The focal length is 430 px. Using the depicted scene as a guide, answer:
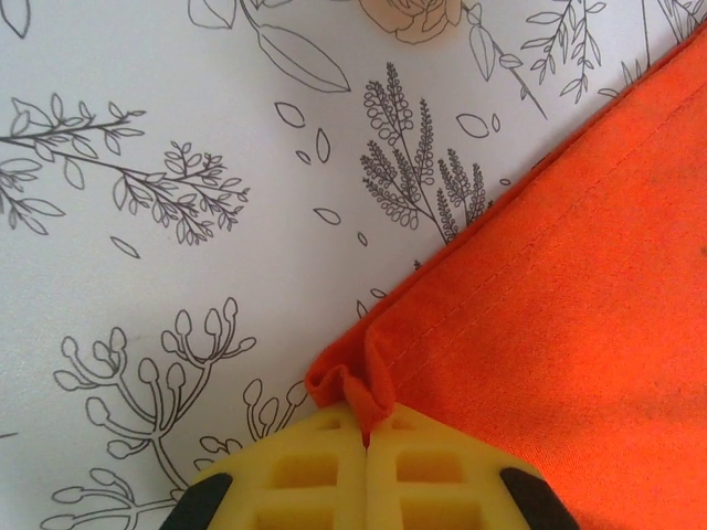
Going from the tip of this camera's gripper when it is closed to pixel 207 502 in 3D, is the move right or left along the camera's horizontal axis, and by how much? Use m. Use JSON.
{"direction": "left", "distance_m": 0.022}

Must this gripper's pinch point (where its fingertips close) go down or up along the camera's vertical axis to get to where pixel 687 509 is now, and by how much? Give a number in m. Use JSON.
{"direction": "down", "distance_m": 0.040}

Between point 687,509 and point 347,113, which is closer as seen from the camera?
point 347,113

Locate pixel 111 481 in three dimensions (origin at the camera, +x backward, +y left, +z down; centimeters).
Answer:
(-8.1, 4.7, 4.1)

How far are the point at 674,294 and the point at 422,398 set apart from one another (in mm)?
82

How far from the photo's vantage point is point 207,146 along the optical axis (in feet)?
0.267

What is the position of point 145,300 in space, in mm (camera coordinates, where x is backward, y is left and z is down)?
(-80, 40, 7)

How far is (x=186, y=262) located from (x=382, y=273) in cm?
4.1

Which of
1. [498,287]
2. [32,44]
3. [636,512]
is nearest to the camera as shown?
[32,44]

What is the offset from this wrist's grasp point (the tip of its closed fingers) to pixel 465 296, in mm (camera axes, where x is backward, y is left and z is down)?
(-6, -23, -27)

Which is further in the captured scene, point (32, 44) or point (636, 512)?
point (636, 512)

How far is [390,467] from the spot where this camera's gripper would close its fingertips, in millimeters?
29

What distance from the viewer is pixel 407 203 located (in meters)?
0.096

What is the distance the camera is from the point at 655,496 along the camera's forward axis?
0.410 ft

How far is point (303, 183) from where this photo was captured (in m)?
0.088

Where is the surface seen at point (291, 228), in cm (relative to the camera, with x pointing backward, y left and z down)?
(-8.8, 1.3, -0.8)

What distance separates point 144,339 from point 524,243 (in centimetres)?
8.6

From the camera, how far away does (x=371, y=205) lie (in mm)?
93

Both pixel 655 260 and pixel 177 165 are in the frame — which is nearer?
pixel 177 165

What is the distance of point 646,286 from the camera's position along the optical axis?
0.383 ft

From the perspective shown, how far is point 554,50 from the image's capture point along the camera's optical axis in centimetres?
10.5

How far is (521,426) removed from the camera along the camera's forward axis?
106mm

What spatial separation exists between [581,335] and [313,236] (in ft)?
0.244

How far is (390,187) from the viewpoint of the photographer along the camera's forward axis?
3.70 inches

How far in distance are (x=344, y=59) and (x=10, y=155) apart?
6.3 cm

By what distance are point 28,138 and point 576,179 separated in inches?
4.56

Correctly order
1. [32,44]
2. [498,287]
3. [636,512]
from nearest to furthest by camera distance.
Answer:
[32,44], [498,287], [636,512]
